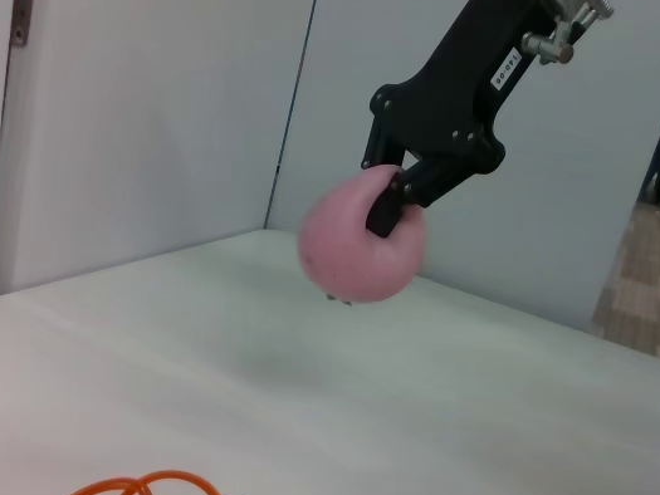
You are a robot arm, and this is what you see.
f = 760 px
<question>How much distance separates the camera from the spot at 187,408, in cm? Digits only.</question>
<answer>48.1</answer>
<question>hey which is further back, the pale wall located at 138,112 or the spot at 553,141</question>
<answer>spot at 553,141</answer>
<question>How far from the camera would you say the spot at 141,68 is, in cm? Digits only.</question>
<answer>65.2</answer>
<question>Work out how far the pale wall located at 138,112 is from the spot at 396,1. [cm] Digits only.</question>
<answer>35.0</answer>
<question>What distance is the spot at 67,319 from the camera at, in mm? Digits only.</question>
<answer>571</answer>
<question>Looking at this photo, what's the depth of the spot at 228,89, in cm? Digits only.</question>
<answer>78.4</answer>
